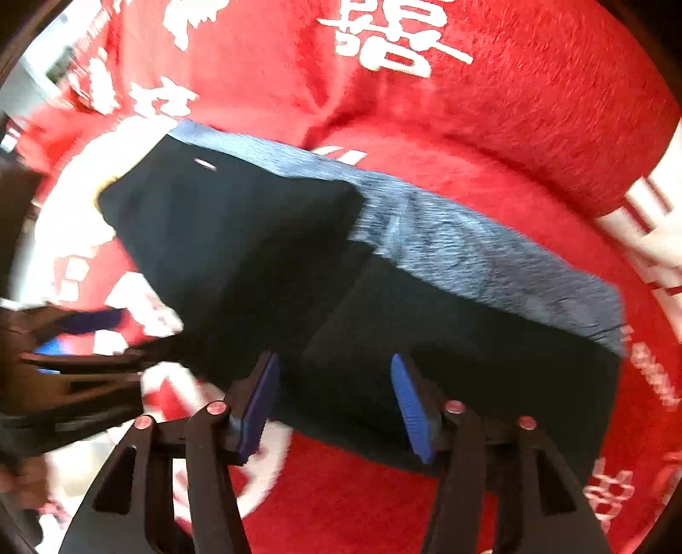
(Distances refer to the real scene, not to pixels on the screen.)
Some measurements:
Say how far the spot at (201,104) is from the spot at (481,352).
56.2 cm

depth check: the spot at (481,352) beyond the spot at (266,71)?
nope

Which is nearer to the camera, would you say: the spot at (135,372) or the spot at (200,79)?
the spot at (135,372)

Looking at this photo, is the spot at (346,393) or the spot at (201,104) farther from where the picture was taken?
the spot at (201,104)

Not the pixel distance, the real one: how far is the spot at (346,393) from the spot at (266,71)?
38.6 cm

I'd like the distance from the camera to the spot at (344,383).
13.8 cm

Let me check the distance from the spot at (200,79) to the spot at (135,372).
47.0 cm

